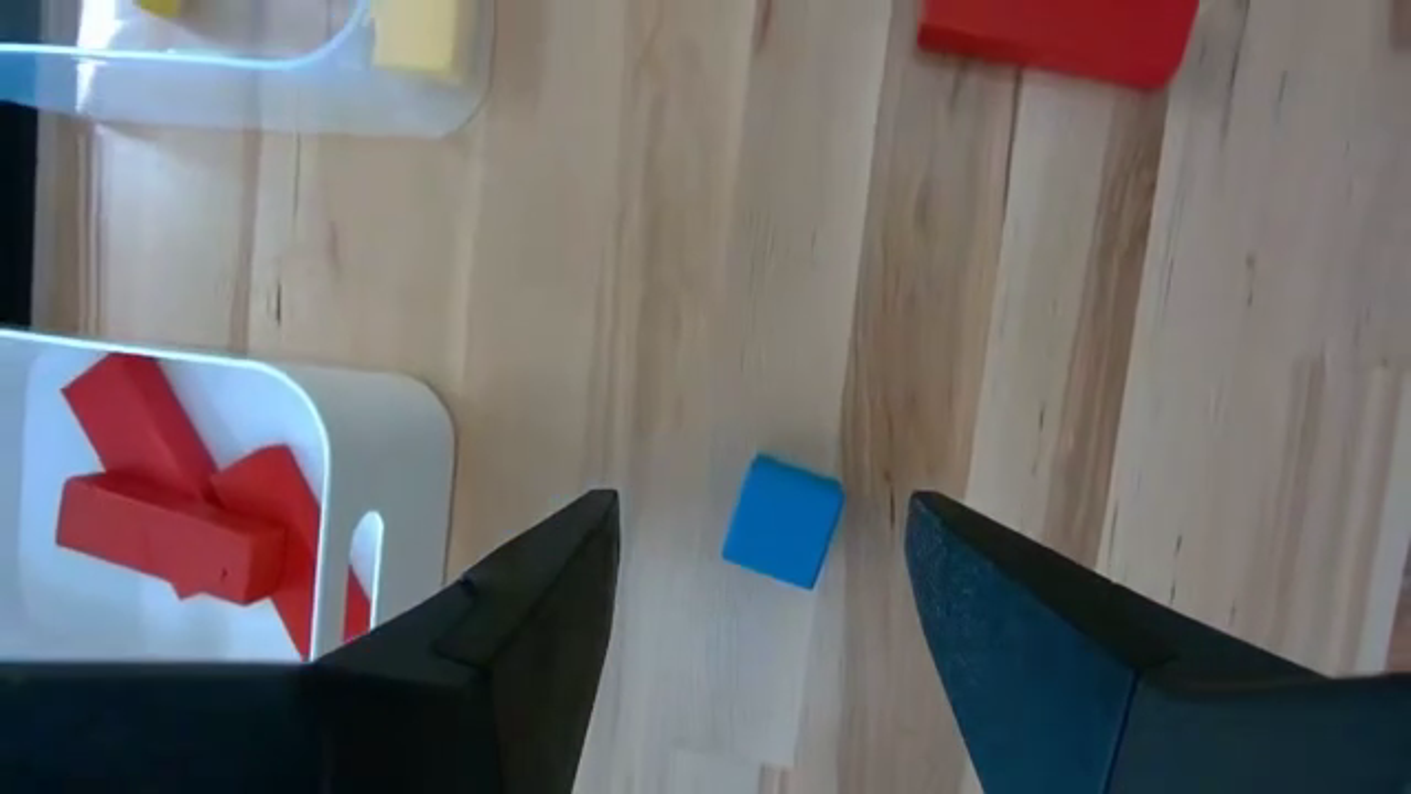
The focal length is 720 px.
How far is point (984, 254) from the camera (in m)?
0.232
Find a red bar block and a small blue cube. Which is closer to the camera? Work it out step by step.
Red bar block: at (139, 526), depth ≈ 24.3 cm
Small blue cube: at (785, 517), depth ≈ 21.6 cm
Compare the depths: 21.6 < 24.3
Closer to the camera: small blue cube
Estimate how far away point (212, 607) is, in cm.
27.6
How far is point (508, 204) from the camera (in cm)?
25.3
